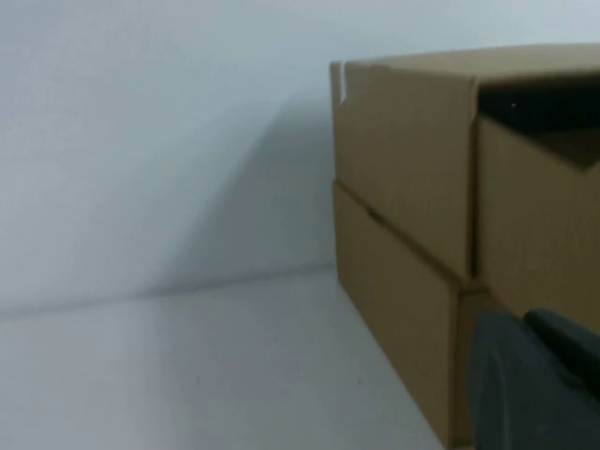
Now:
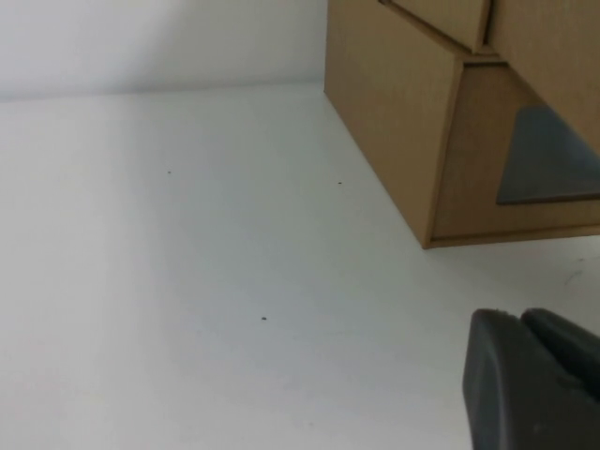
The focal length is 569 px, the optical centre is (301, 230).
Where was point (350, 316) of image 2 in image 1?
out of view
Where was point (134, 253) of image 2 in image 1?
out of view
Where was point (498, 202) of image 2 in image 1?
hidden
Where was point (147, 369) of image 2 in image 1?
out of view
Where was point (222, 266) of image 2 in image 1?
out of view
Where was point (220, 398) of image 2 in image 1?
out of view
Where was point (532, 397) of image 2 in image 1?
on the gripper
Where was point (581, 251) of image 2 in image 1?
out of view
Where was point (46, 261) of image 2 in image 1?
out of view
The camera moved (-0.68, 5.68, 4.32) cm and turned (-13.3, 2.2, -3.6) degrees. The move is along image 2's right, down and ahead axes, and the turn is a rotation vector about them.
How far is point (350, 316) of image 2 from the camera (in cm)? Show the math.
In image 1: out of view, so can't triangulate
Depth ≈ 33.9 cm
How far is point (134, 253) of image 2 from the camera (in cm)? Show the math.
In image 1: out of view, so can't triangulate
Depth ≈ 38.6 cm
